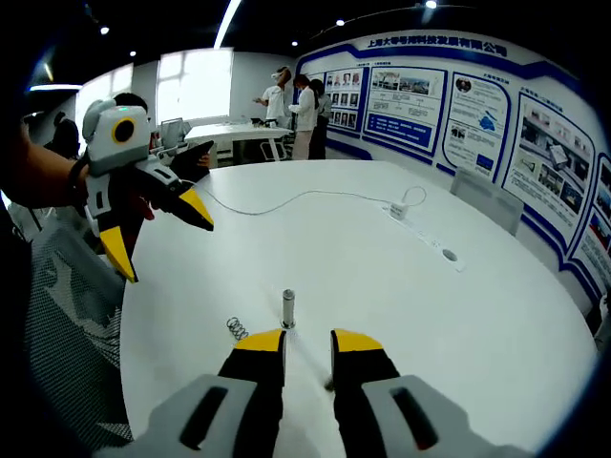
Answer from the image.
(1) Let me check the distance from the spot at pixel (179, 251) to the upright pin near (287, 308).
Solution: 22.8 centimetres.
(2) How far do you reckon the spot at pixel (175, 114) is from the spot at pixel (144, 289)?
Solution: 468.1 centimetres.
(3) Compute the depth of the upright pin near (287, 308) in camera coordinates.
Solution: 19.3 centimetres.
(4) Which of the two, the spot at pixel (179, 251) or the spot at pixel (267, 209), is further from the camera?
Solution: The spot at pixel (267, 209).
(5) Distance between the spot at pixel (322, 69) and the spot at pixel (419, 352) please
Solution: 434.4 centimetres.
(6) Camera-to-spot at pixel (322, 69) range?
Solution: 291.6 centimetres.
